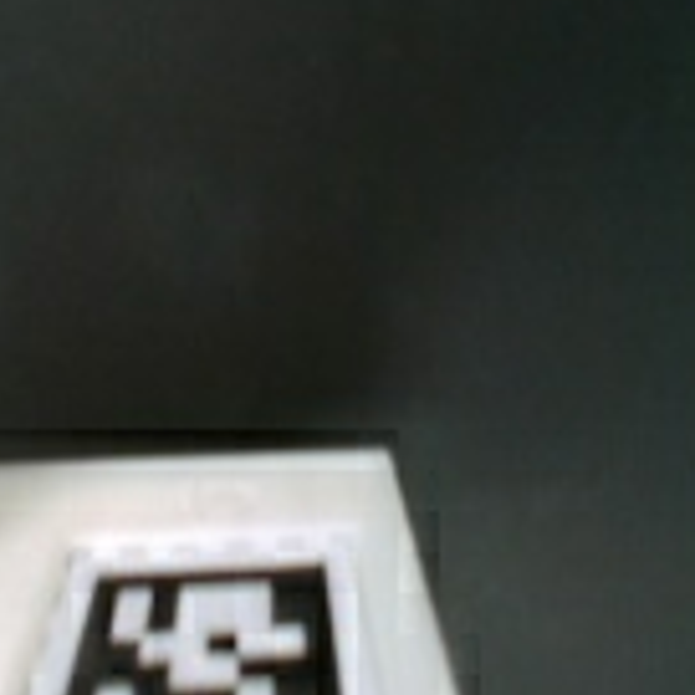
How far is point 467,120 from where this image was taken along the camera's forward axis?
4.18 inches

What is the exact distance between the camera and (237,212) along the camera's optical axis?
10.4cm

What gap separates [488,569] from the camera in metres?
0.116

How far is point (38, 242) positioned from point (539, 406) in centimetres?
6.8

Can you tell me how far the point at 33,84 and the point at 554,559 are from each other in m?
0.079

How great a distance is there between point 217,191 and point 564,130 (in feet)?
0.149

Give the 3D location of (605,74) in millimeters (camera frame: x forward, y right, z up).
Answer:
(108, 33, 20)

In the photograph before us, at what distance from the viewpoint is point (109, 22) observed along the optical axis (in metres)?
0.099

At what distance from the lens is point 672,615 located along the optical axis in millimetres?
120

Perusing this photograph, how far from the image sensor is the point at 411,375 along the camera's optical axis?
4.34 inches

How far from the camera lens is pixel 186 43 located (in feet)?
0.329

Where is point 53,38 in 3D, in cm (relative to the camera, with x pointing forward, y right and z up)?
(9.8, -3.6, 2.2)

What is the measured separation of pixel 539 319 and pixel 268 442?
38 mm

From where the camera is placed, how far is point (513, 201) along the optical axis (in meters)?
0.109

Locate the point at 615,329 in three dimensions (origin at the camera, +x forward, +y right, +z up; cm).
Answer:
(11.3, 3.6, 0.1)

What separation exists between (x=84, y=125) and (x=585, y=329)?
0.223 ft

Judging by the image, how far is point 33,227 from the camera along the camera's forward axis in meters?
0.101

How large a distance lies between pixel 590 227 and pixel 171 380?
5.7cm
